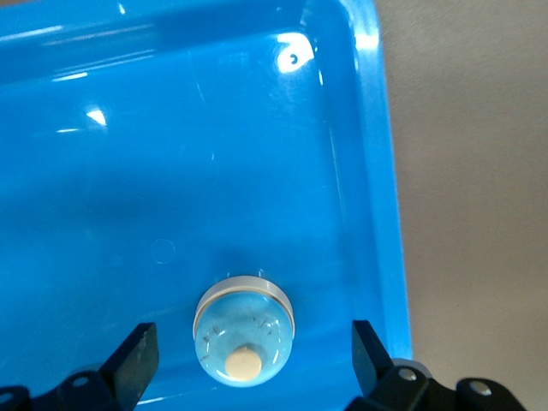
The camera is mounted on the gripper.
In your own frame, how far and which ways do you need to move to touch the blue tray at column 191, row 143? 3.7 centimetres to the left, 9.2 centimetres up and 3.6 centimetres forward
